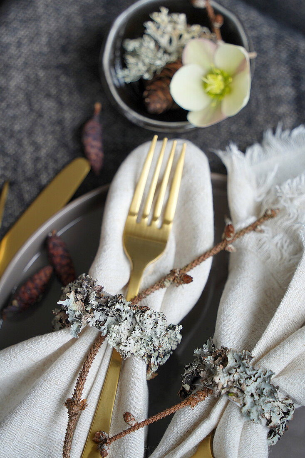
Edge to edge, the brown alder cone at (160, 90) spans 0.023 m.
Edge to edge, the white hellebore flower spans 0.049 m.
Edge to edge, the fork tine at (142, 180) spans 0.004 m.
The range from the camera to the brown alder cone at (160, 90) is 0.279 m.
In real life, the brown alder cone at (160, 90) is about 0.035 m long.
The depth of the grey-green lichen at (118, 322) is 0.212 m.
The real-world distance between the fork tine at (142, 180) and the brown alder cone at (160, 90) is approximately 0.062 m.
